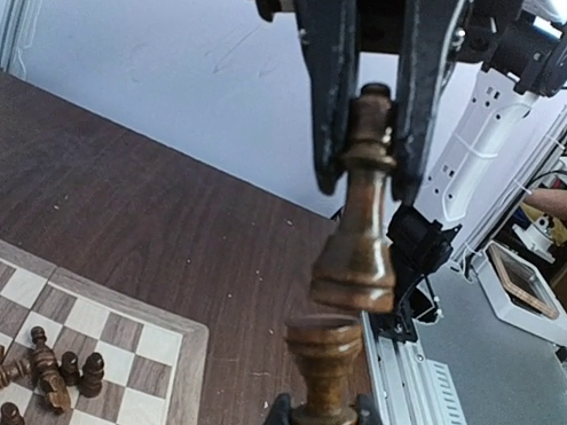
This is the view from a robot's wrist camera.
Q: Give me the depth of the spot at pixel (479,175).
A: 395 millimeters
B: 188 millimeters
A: A
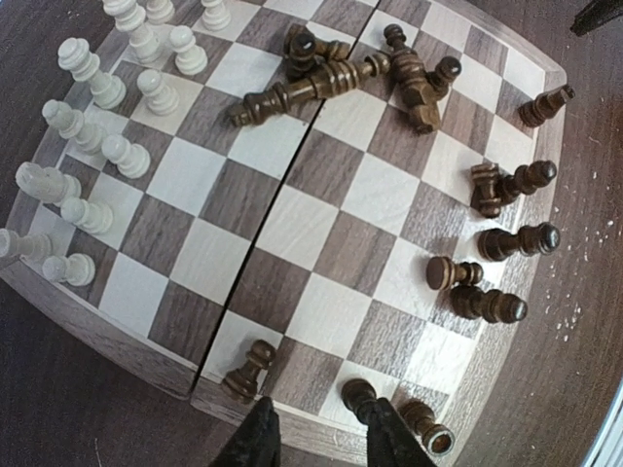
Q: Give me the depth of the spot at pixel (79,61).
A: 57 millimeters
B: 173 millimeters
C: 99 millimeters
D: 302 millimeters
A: C
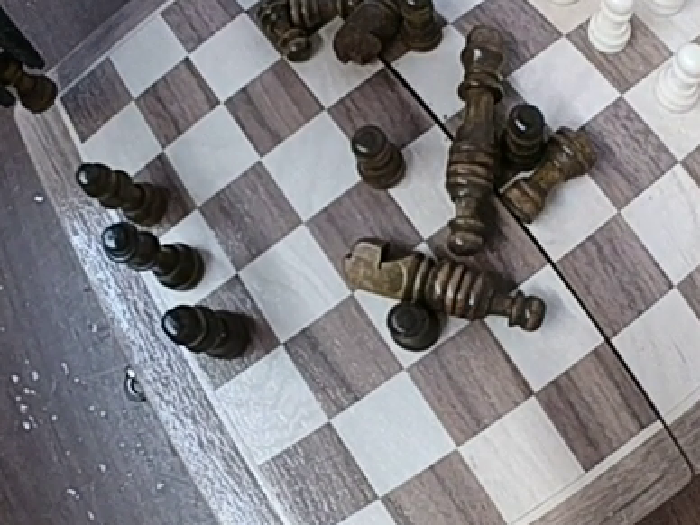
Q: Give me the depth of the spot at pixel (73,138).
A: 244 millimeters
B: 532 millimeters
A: A
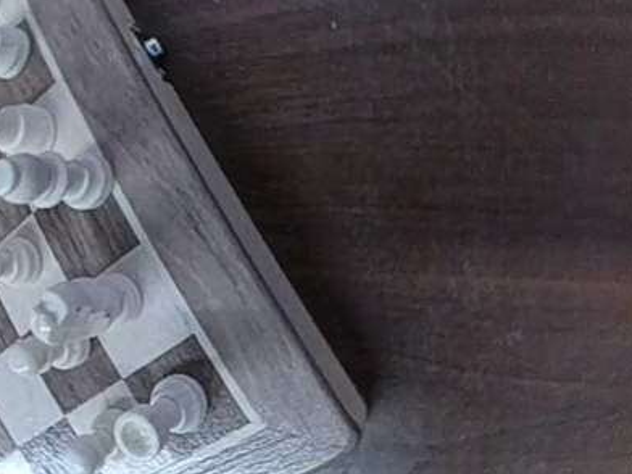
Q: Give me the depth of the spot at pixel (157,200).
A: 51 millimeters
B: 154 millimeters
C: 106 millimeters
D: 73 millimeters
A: B
